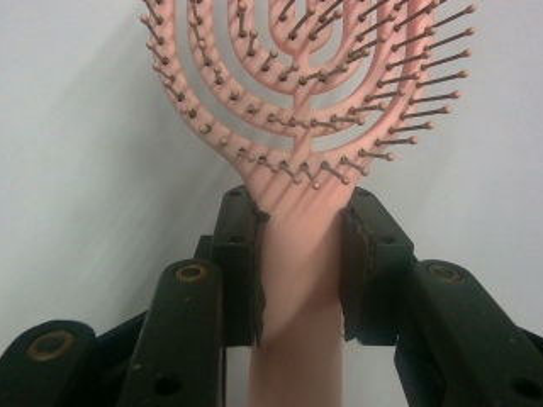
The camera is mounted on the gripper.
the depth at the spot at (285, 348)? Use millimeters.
88
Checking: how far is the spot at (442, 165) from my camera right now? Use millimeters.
167
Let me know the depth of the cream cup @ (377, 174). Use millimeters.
No cream cup in this image.
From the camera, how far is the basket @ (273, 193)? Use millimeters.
Not in this picture.
